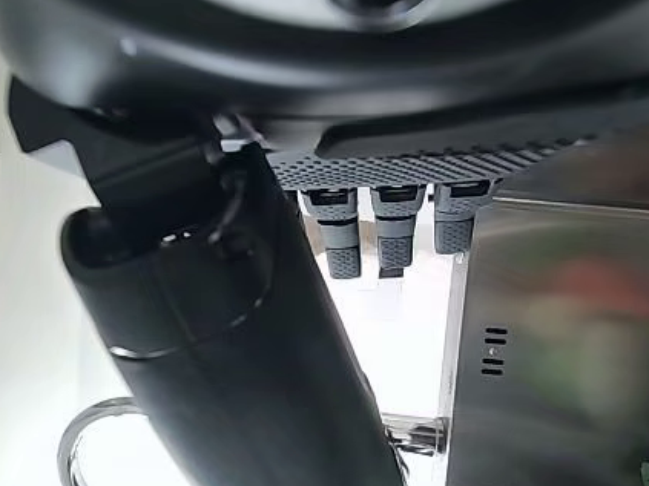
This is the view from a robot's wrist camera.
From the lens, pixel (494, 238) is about 406 mm away.
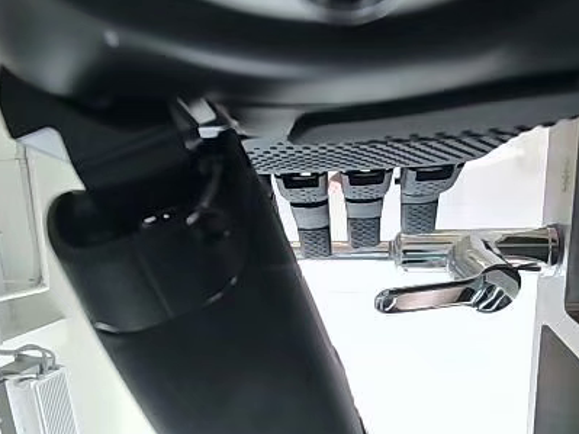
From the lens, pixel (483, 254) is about 337 mm away.
